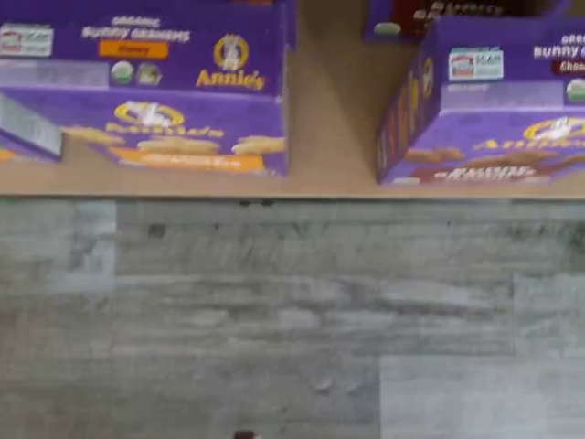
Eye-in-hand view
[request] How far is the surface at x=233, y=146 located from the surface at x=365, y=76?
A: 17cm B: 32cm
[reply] A
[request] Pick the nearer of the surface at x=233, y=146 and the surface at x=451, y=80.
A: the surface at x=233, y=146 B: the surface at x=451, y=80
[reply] B
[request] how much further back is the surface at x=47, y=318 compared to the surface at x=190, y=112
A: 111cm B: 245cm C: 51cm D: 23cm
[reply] D
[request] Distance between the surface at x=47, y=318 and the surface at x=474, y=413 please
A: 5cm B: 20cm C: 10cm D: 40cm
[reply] D
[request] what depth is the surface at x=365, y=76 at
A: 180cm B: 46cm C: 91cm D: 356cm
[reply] B
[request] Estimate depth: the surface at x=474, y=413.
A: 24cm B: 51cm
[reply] B
